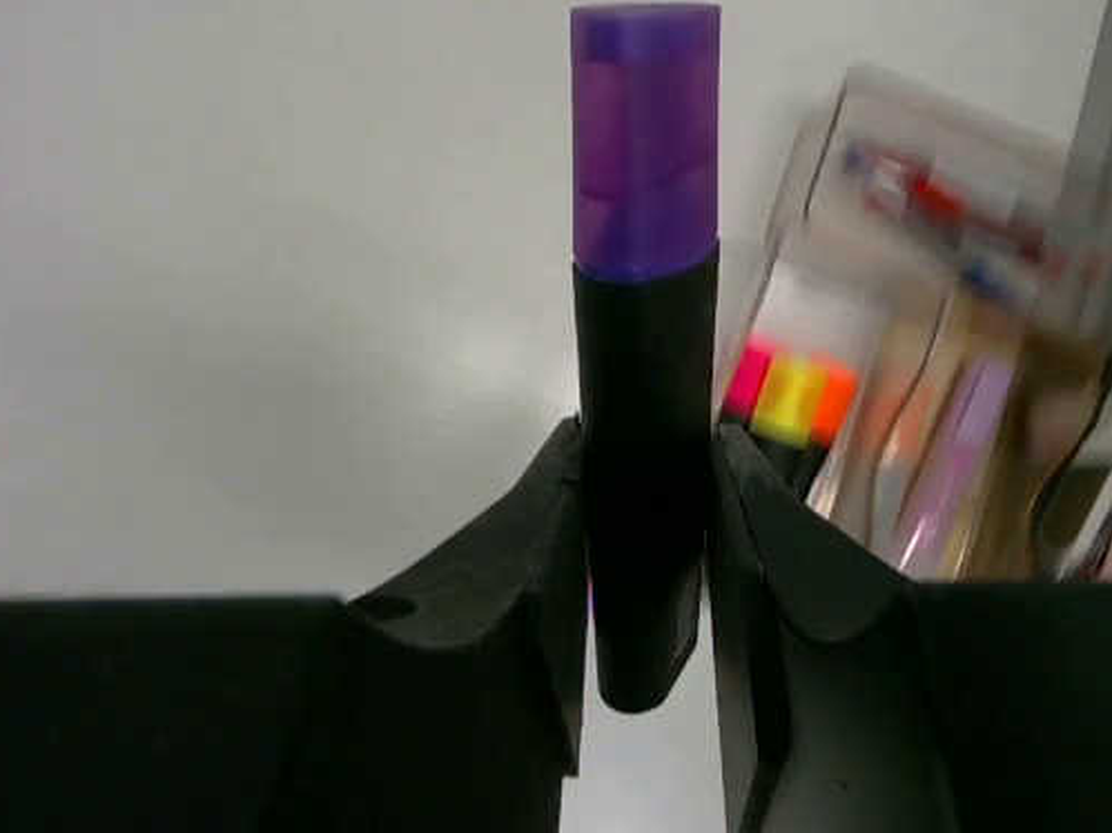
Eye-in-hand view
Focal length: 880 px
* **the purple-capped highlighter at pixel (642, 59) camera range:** 4 inches
